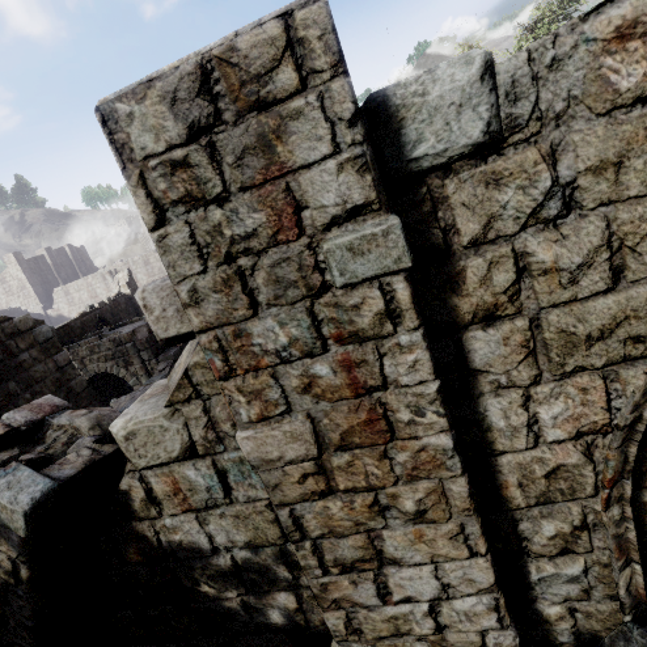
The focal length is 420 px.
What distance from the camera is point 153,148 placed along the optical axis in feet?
7.11

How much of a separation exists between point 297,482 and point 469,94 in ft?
8.14

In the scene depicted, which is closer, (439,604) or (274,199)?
(274,199)

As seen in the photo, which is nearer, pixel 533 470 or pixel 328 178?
pixel 328 178

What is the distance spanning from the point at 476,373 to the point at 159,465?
248 cm

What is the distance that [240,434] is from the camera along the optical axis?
2684 mm

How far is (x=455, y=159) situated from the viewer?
2355mm

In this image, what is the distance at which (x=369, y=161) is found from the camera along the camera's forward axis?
2.11 m

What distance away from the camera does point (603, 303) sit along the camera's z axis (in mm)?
2545

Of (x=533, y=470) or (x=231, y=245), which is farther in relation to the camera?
(x=533, y=470)

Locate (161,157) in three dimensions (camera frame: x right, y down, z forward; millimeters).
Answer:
(-865, -881, 2180)

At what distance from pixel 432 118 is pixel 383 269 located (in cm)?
85

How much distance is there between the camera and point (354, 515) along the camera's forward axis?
2.81 meters

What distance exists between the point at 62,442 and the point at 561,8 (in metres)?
25.5

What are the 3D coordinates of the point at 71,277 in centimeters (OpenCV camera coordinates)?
(-3196, -591, 5096)

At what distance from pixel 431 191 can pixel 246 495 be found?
259cm

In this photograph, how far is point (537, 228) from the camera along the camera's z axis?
2449 millimetres

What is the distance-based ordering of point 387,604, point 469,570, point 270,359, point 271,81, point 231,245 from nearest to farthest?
point 271,81 → point 231,245 → point 270,359 → point 469,570 → point 387,604

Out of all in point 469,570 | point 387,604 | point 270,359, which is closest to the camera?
point 270,359

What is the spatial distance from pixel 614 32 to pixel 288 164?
1684 mm

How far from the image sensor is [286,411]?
8.54ft

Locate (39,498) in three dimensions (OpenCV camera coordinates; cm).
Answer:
(-213, 131, 299)

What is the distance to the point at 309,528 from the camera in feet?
9.47
